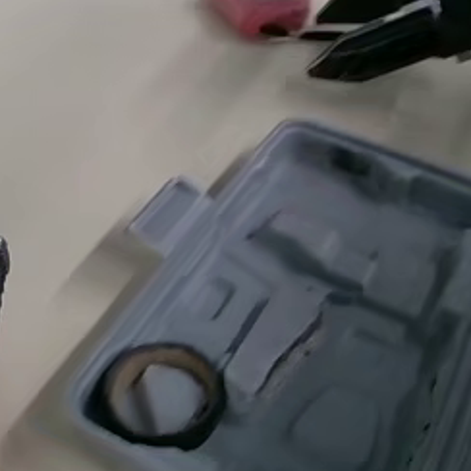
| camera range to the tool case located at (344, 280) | 307 mm. |
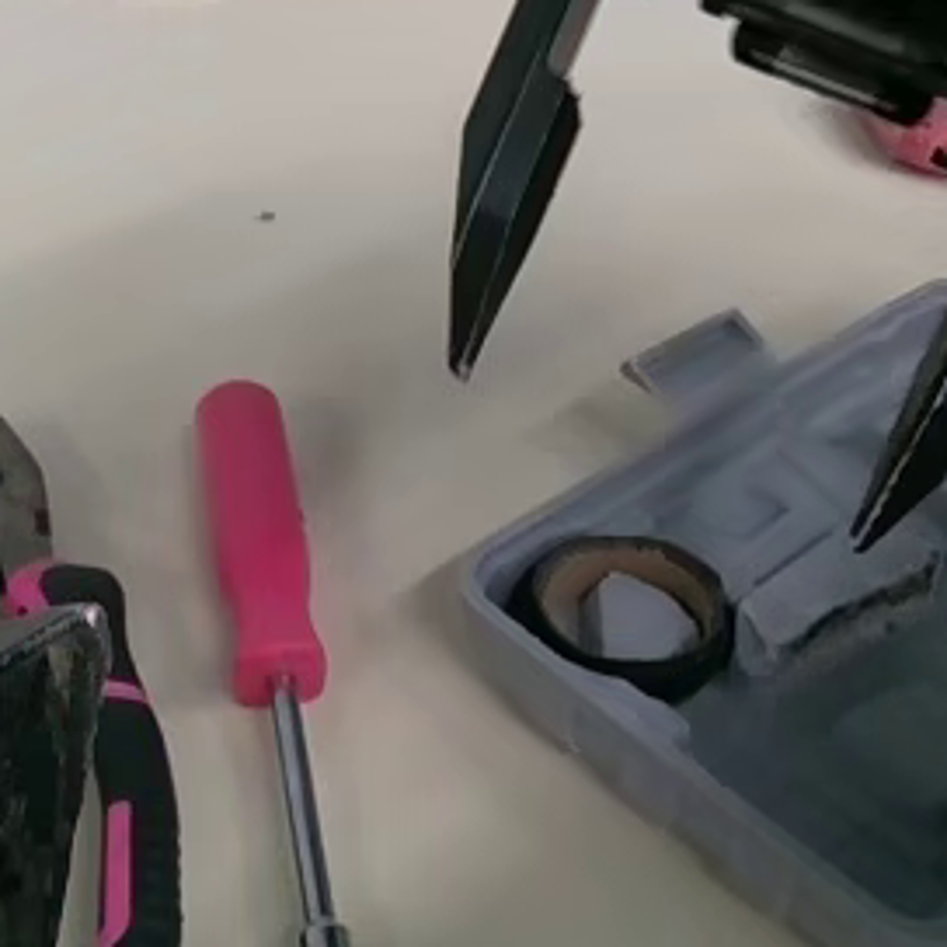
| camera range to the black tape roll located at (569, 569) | 282 mm. |
